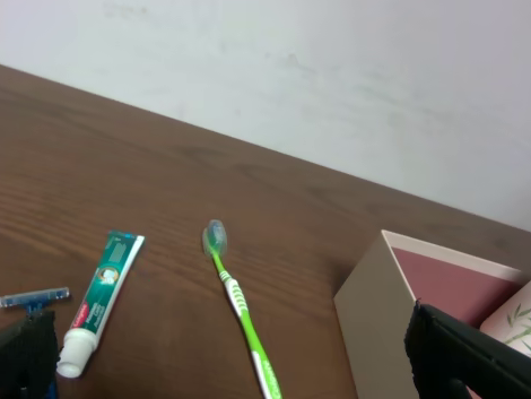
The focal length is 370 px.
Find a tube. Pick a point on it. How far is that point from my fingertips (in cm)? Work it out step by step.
Where the fingertips would meet: at (221, 326), depth ≈ 9.5 cm
Tube: at (123, 245), depth ≈ 32.5 cm
Ahead = object depth - fingertip depth = 32.5 - 9.5 = 23.0 cm
Right of the fingertips ≈ -8.9 cm
Down from the fingertips ≈ 1.0 cm
Total distance = sqrt(ahead^2 + right^2 + down^2) = sqrt(23.0^2 + (-8.9)^2 + 1.0^2) = 24.7 cm
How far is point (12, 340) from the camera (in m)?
0.074
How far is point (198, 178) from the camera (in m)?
0.481
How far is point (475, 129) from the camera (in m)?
0.588
